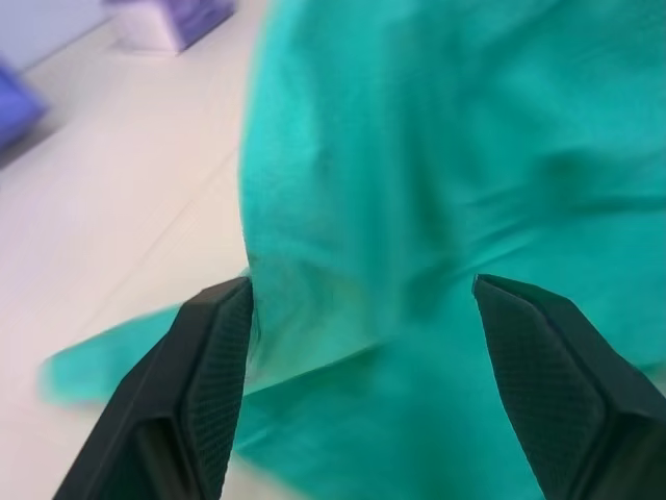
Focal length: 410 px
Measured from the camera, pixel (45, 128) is 0.396 m away.
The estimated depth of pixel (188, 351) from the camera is 0.067 m.
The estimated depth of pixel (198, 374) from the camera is 0.065 m.
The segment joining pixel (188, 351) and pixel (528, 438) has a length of 0.065 m.
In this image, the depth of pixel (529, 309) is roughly 0.077 m.
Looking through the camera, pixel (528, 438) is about 0.078 m away.
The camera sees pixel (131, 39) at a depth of 0.474 m.
